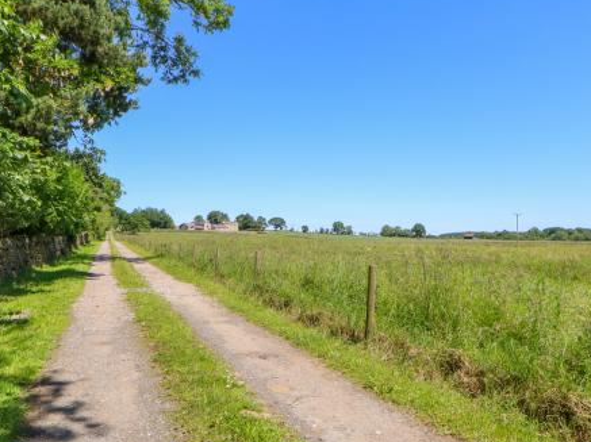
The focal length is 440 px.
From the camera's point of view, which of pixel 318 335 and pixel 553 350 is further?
pixel 318 335

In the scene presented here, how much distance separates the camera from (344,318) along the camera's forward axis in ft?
31.9

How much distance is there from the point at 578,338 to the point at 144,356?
271 inches

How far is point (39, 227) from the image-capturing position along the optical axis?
2304cm

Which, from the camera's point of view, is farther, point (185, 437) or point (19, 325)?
point (19, 325)

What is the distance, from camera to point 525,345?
21.4 feet

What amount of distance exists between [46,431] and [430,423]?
429 cm

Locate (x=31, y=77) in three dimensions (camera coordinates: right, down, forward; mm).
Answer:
(-6982, -3757, 12459)

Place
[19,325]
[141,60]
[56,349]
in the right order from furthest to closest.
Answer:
[141,60]
[19,325]
[56,349]

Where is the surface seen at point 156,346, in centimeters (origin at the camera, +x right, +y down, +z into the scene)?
(-257, 238, 823)

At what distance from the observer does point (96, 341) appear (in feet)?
28.6

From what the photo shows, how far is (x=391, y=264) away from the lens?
1354 centimetres

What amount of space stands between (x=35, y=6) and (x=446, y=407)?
51.7 ft

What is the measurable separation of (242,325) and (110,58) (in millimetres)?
11846

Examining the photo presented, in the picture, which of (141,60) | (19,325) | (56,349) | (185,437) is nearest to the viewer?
(185,437)

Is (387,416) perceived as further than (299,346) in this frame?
No

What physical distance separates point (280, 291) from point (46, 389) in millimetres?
7482

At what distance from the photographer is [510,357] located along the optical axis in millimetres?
6220

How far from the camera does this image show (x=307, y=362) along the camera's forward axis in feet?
24.3

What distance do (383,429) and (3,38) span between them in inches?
277

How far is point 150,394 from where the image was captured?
5910mm

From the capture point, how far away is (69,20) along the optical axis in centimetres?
1504

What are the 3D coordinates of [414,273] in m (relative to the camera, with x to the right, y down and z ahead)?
(2.85, 1.28, 10.24)
